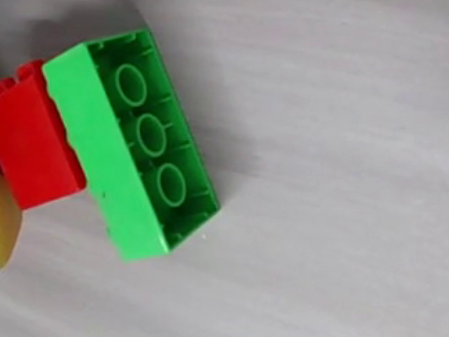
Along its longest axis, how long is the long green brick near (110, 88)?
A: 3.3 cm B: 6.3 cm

B: 6.3 cm

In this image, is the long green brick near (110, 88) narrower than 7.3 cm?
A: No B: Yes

B: Yes

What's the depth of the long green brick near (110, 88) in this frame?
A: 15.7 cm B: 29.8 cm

A: 15.7 cm

